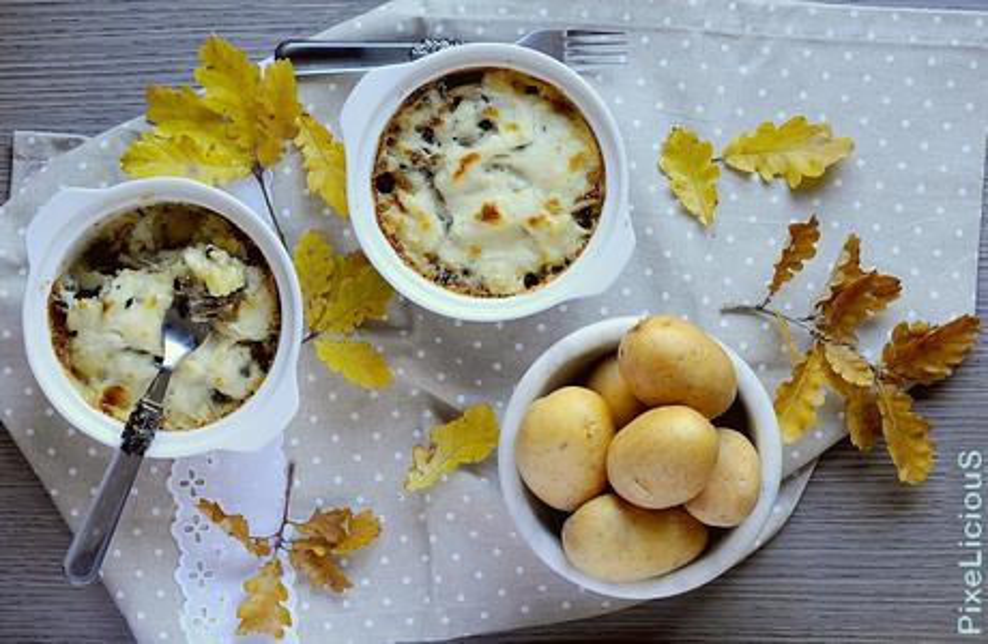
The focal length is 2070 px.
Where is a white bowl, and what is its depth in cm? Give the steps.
Pixel: (361, 192)
Endpoints: (346, 99), (623, 267)
Span in the image = sqrt((623 - 346)**2 + (267 - 99)**2) = 324 px
True span ~ 17.7 cm
Depth = focal length * true span / span in the image = 2070 * 17.7 / 324 = 113.1 cm
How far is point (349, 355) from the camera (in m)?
1.19
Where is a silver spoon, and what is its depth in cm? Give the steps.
Pixel: (134, 445)
Endpoints: (74, 584), (194, 301)
Span in the image = sqrt((194 - 74)**2 + (584 - 301)**2) = 307 px
True span ~ 16.9 cm
Depth = focal length * true span / span in the image = 2070 * 16.9 / 307 = 114.0 cm
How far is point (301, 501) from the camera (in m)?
1.21
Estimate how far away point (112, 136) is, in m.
1.19
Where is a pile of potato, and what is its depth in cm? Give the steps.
Pixel: (643, 454)
Endpoints: (596, 576), (692, 325)
Span in the image = sqrt((692 - 596)**2 + (576 - 325)**2) = 269 px
True span ~ 14.1 cm
Depth = focal length * true span / span in the image = 2070 * 14.1 / 269 = 108.5 cm
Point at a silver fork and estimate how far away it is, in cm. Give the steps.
Pixel: (404, 52)
Endpoints: (275, 56), (623, 44)
Span in the image = sqrt((623 - 275)**2 + (56 - 44)**2) = 348 px
True span ~ 20.0 cm
Depth = focal length * true span / span in the image = 2070 * 20.0 / 348 = 119.0 cm
